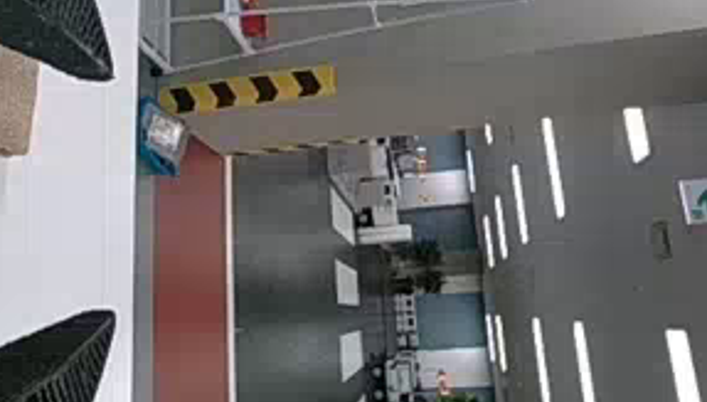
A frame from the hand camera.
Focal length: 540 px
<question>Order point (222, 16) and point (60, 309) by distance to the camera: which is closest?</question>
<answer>point (60, 309)</answer>
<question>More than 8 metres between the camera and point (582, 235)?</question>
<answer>nope</answer>
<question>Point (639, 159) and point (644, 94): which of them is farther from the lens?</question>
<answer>point (639, 159)</answer>
